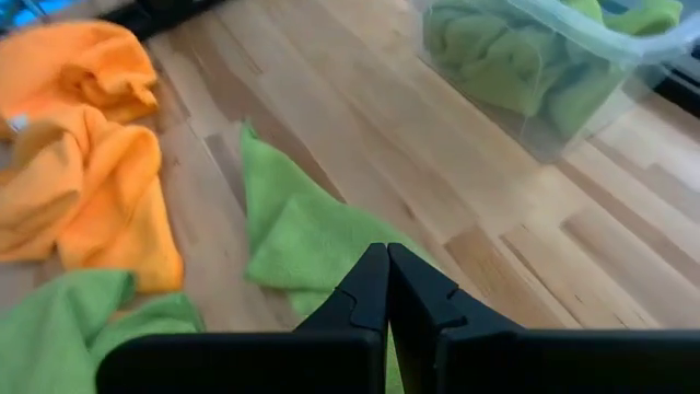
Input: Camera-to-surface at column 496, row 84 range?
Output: I'd say 32.6 centimetres.
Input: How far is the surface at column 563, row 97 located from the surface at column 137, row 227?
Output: My estimate is 39.7 centimetres.
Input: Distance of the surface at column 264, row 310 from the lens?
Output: Depth: 30.0 centimetres.
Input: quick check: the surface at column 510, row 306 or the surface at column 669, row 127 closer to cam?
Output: The nearer one is the surface at column 510, row 306.
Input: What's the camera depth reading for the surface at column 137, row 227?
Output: It's roughly 34.6 centimetres from the lens.
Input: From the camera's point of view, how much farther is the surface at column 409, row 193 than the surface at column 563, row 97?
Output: Roughly 6.3 centimetres farther from the camera.
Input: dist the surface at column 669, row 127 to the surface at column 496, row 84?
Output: ~17.4 centimetres
